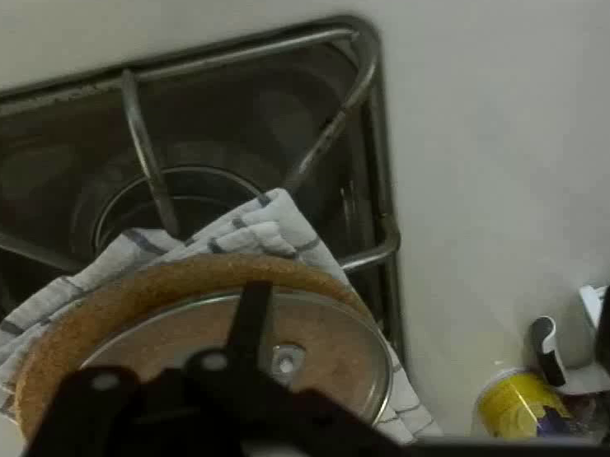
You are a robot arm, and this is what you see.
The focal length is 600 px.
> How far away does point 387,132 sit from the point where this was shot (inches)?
~11.8 in
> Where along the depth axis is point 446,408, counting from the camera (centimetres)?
~44.5 cm
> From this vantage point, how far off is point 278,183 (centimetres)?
~30.6 cm
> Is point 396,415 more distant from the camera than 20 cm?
yes
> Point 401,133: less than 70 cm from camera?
yes
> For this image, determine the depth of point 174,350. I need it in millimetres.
~240 mm
